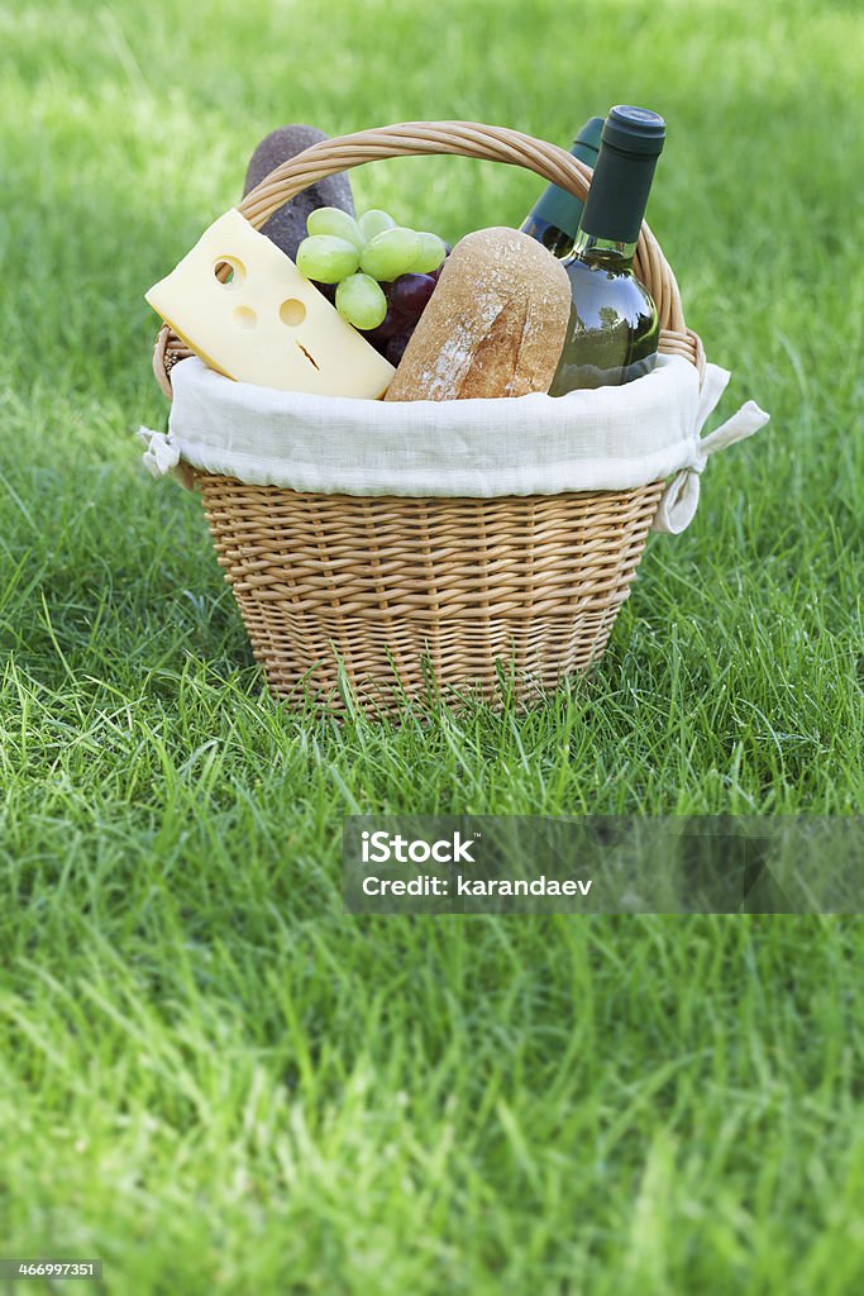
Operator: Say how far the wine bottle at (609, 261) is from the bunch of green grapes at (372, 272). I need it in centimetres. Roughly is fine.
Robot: They're about 13cm apart.
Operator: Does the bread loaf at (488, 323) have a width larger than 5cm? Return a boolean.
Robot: true
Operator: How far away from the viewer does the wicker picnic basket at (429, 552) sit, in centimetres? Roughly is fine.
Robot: 108cm or so.
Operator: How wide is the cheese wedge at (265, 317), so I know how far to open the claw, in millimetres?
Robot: 67mm, roughly.
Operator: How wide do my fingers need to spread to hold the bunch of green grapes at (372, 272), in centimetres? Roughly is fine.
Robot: Somewhere near 8cm.
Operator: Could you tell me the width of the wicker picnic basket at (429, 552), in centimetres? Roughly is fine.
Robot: About 30cm, judging by the image.
